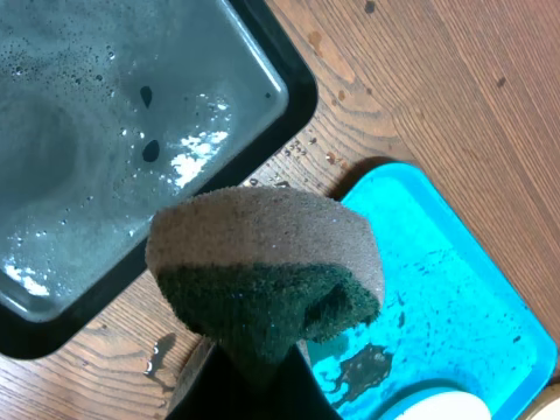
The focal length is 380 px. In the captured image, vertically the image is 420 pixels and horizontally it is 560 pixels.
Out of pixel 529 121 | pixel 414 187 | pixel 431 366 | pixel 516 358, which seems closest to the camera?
pixel 414 187

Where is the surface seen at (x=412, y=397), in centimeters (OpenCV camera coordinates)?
(14.6, 20.7, 42.7)

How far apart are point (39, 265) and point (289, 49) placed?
224 mm

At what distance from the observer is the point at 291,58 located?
0.25 meters

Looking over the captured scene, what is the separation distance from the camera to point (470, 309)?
0.43 m

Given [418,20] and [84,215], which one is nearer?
[84,215]

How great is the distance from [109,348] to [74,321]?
0.182 feet

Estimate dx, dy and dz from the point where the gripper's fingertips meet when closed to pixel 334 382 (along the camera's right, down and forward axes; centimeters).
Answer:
(6.2, 13.9, 29.0)

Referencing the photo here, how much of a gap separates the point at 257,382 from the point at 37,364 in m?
0.29

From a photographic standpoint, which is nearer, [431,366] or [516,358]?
[431,366]

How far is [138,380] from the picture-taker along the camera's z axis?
30.8cm

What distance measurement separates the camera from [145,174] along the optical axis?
26.2 cm

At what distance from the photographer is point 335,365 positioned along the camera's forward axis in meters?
0.38

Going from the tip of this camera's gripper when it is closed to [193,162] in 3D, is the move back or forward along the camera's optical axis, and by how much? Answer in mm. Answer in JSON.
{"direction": "forward", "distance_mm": 177}

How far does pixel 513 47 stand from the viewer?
36.2 centimetres

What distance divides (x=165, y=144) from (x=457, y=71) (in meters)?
0.26

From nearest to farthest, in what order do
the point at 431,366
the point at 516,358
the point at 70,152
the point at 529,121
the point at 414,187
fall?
1. the point at 70,152
2. the point at 414,187
3. the point at 529,121
4. the point at 431,366
5. the point at 516,358

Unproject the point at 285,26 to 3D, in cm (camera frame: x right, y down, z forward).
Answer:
(0.3, -13.4, 27.8)

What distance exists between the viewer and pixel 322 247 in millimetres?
71

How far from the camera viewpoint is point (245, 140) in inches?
11.10

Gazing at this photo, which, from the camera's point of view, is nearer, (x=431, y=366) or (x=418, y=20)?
(x=418, y=20)

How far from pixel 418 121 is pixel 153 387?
1.071ft

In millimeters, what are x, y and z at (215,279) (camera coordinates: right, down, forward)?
(-12, 12, 67)

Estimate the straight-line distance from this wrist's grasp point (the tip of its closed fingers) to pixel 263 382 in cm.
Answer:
2.8

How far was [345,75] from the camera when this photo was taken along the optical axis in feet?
1.00

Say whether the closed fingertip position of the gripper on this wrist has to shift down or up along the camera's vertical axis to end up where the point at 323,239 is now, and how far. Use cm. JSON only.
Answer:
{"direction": "up", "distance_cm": 2.8}

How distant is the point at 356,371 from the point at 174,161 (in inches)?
11.06
